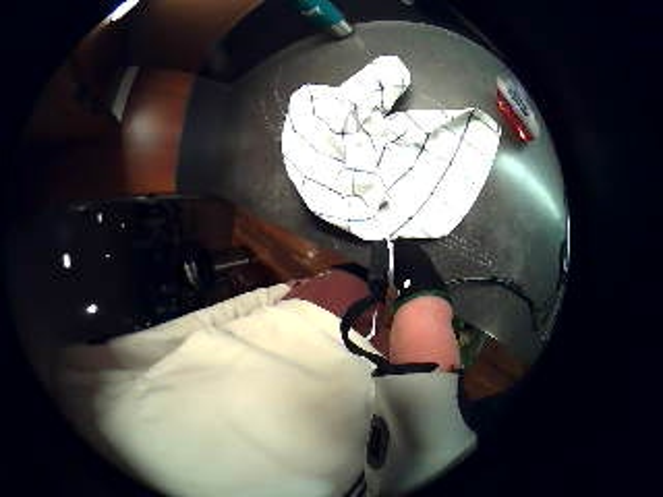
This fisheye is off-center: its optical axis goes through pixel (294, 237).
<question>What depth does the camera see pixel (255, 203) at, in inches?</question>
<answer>Roughly 18.6 inches.</answer>
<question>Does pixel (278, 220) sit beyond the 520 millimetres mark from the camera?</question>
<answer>nope</answer>
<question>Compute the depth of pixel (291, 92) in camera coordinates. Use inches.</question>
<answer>Pixel (291, 92) sits about 13.1 inches away.</answer>
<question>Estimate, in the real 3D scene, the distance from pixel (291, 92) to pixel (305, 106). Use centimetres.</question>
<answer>I'd say 16.1 centimetres.</answer>
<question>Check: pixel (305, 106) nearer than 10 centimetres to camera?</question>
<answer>nope</answer>
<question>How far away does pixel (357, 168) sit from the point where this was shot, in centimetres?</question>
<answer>It's roughly 21.9 centimetres from the lens.</answer>
